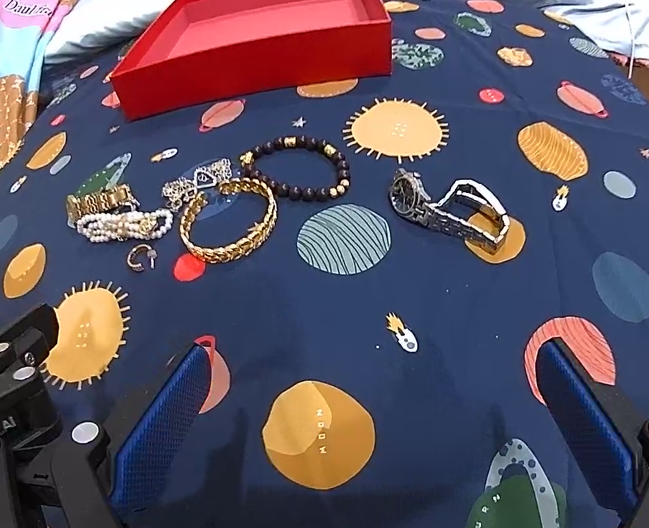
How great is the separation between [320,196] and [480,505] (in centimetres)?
17.9

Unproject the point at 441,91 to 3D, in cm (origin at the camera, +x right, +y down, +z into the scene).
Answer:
(8.9, -13.3, 28.3)

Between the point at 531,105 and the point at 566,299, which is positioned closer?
the point at 566,299

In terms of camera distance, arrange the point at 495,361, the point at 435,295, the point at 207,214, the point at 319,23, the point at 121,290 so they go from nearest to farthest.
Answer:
the point at 495,361, the point at 435,295, the point at 121,290, the point at 207,214, the point at 319,23

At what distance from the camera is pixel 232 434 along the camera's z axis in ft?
0.531

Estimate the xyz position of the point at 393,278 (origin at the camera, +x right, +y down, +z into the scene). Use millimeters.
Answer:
(34, 7, 196)

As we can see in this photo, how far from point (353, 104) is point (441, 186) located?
10.5 centimetres

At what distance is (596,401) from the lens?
73 mm

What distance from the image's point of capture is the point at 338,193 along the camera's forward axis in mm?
233

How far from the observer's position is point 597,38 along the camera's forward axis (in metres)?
0.412

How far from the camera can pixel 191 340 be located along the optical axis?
0.192 m

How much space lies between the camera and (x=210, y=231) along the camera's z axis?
23.2 cm

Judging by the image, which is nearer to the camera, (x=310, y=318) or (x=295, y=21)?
(x=310, y=318)

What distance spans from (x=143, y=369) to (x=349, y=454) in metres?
0.109

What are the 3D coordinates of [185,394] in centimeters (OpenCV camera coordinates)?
(-3.8, 3.5, 10.1)

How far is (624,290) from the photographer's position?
0.168m

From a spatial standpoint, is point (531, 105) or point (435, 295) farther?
point (531, 105)

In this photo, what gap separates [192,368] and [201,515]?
8.7 centimetres

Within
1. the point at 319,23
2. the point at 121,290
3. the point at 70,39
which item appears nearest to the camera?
the point at 121,290

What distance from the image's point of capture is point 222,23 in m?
0.435

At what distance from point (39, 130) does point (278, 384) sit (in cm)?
42.1

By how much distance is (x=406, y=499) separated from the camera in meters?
0.136

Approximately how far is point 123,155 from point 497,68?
327mm
